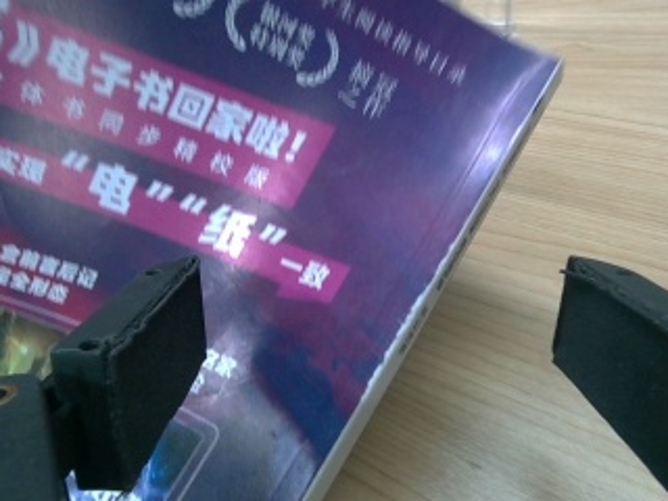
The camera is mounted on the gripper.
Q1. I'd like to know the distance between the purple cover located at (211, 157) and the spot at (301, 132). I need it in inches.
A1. ~1.0 inches

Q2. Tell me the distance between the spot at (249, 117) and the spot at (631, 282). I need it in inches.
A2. Somewhere around 3.7 inches.

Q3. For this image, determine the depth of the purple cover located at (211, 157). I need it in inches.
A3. 4.7 inches or so.

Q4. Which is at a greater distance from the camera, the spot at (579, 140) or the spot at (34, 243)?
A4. It's the spot at (579, 140).

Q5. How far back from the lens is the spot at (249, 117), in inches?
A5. The spot at (249, 117) sits about 4.7 inches away.

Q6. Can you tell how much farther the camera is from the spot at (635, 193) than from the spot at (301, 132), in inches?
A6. The gap is 2.6 inches.

